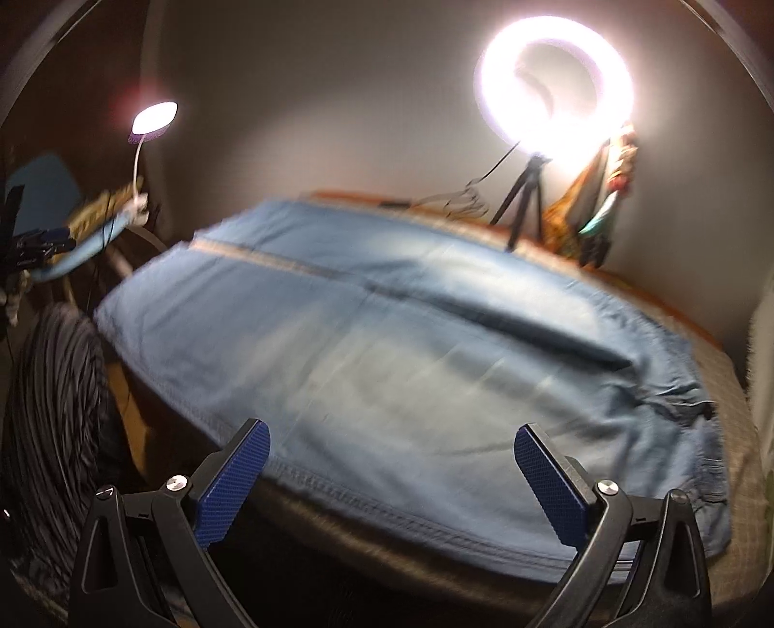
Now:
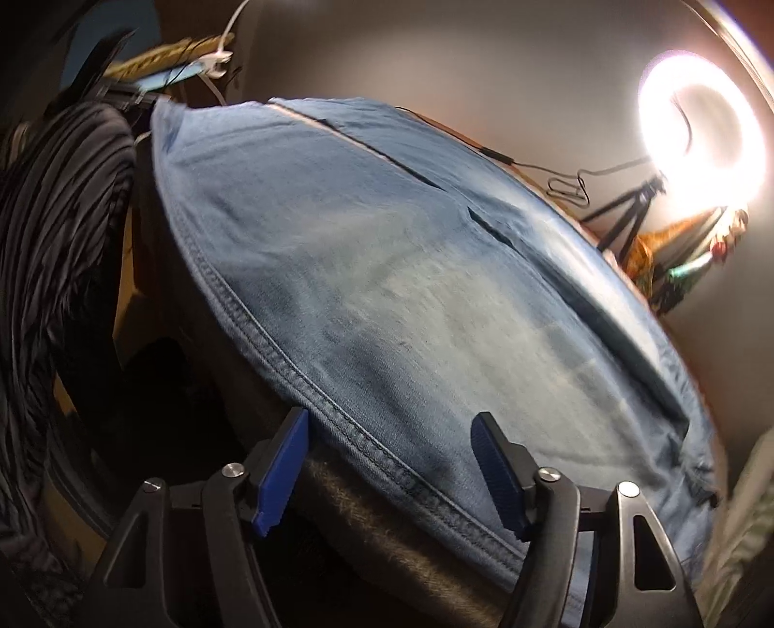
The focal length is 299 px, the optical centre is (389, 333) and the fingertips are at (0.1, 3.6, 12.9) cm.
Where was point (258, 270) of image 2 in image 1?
[229, 402]
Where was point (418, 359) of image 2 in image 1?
[339, 422]
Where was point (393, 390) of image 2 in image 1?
[325, 447]
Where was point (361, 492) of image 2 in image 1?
[324, 514]
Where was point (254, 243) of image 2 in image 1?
[221, 383]
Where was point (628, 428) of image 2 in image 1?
[554, 401]
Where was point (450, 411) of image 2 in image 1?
[368, 449]
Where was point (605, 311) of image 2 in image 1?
[505, 313]
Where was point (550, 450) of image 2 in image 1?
[465, 449]
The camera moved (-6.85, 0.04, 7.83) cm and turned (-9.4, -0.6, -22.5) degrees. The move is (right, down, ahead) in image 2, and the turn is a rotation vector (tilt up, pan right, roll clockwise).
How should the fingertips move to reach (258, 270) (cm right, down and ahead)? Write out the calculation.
Match in image 1: (229, 402)
Lens distortion: too large to triangulate
Depth ≈ 15.5 cm
Right of the camera ≈ -7.4 cm
Down from the camera ≈ -3.6 cm
Offset = (right, down, depth) - fingertips = (-7.4, -3.6, 15.5) - (0.1, 3.6, 12.9) = (-7.5, -7.2, 2.6) cm
Would closing now pinch that exact spot? no
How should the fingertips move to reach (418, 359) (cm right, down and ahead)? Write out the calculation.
Match in image 1: (339, 422)
Lens distortion: small
Corrected for the turn = (339, 422) rotated by (9.4, 0.6, 22.5) degrees = (324, 348)
Disparity in x = 324 - 418 = -94 px
Pixels from centre = 324 - 389 = -65 px
Depth = (focal length * move right - pixels from centre * move ahead) / disparity = (299 * (-6.85) - (-65) * 7.83) / (-94) = (-2048.15 - (-508.95)) / (-94) = -1539.2 / (-94) = 16.4 cm
Right of the camera = (x - centre x) * depth / focal length = (418 - 389) * 16.4 / 299 = 1.6 cm
Down from the camera = (y - centre y) * depth / focal length = (359 - 333) * 16.4 / 299 = 1.4 cm
Offset = (right, down, depth) - fingertips = (1.6, 1.4, 16.4) - (0.1, 3.6, 12.9) = (1.5, -2.2, 3.5) cm
Would closing now pinch that exact spot? no
